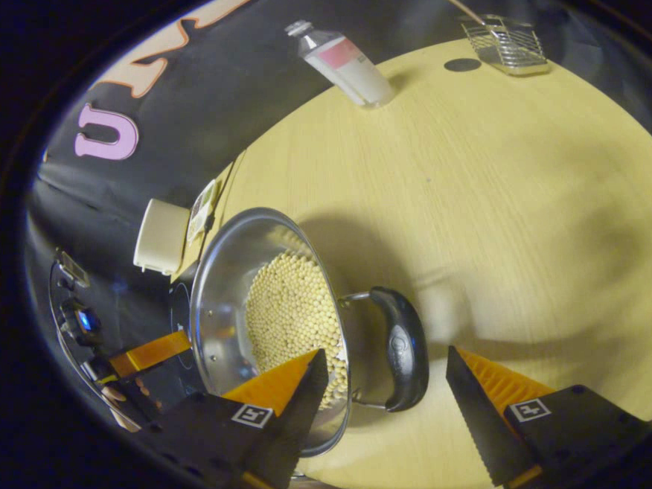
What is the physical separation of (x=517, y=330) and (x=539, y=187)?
0.452 ft

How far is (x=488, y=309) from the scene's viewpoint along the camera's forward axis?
144mm

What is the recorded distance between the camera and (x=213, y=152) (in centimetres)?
56.5

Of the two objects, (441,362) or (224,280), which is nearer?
(441,362)

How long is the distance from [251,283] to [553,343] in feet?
1.170

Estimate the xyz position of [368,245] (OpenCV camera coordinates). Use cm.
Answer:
(4.2, 0.1, 23.4)

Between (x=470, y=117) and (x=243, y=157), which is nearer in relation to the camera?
(x=470, y=117)

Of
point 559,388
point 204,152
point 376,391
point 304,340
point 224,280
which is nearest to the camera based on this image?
point 559,388

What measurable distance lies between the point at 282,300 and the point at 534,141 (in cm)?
34.1

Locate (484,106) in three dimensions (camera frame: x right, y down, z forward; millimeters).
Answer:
(164, -185, 183)

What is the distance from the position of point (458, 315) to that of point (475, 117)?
23.5 cm

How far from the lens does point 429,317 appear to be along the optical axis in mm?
174

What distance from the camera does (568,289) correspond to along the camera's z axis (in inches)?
4.03

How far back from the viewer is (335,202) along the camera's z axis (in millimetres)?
282

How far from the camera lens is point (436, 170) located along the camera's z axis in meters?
0.205

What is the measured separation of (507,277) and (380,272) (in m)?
0.114

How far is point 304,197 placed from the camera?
325 mm

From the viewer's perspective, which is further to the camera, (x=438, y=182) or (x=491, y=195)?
(x=438, y=182)

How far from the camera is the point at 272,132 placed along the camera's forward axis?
0.495 meters

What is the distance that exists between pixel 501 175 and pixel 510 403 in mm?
200

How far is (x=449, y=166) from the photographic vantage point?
19.7cm

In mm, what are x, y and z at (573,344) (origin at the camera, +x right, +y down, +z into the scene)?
(175, 85, 86)

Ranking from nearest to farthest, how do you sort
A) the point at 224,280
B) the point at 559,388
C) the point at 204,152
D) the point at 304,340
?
the point at 559,388 < the point at 304,340 < the point at 224,280 < the point at 204,152
